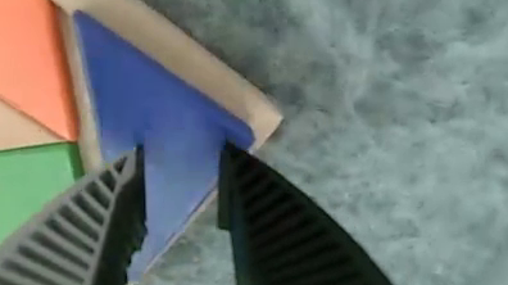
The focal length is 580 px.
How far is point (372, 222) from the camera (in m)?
0.158
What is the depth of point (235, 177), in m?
0.116
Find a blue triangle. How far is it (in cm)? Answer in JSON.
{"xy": [146, 107], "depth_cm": 12.9}
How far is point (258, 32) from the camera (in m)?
0.139
